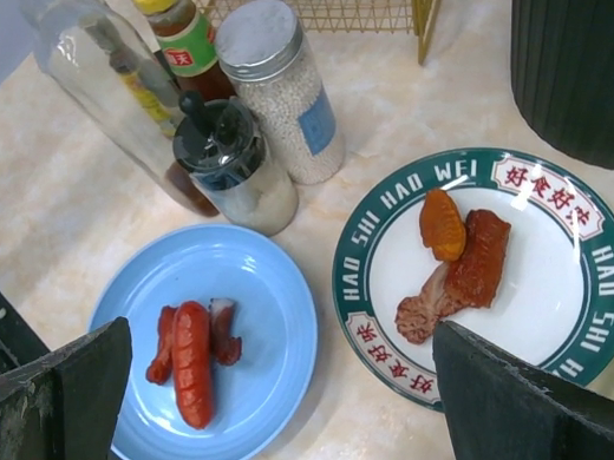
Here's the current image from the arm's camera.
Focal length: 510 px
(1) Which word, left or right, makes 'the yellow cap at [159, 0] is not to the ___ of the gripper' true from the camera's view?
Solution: Right.
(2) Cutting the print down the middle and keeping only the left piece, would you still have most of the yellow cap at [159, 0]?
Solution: Yes.
